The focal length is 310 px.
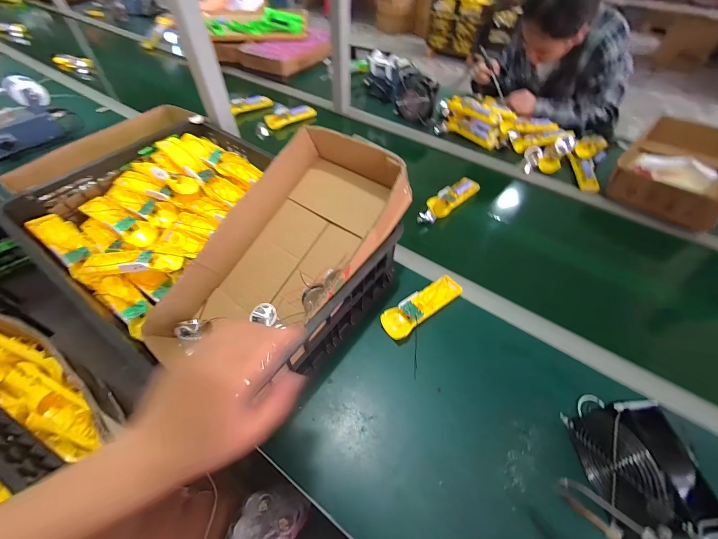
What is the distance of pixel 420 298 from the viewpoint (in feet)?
1.811

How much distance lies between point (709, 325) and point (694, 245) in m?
0.231

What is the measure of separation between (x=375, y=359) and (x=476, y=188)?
20.10 inches

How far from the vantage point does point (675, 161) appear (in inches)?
26.45

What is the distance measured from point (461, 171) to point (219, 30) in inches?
44.50

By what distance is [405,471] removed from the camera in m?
0.414

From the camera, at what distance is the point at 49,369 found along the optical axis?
0.517 m

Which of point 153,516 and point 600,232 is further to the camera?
point 600,232

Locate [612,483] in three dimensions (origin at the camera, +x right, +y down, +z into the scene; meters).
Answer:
(0.296, 0.250, 0.362)

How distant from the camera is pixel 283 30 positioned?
1266mm

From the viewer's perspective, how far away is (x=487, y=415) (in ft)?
1.487

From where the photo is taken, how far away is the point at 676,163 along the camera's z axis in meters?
0.669

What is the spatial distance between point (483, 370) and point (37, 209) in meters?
0.826

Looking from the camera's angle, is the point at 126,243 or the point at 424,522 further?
the point at 126,243

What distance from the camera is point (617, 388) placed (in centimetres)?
45.3

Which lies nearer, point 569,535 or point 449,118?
point 569,535

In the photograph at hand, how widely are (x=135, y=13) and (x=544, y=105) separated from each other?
6.396 ft

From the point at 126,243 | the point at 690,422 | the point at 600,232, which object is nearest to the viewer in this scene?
the point at 690,422

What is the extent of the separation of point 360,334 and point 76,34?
95.29 inches

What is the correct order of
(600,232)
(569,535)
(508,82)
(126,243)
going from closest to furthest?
(569,535), (126,243), (600,232), (508,82)

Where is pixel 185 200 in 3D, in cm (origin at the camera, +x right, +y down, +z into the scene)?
(-34.4, -13.6, 61.1)

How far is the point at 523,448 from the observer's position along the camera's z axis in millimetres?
424

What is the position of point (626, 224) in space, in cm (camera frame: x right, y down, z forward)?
(64.8, -10.9, 75.1)
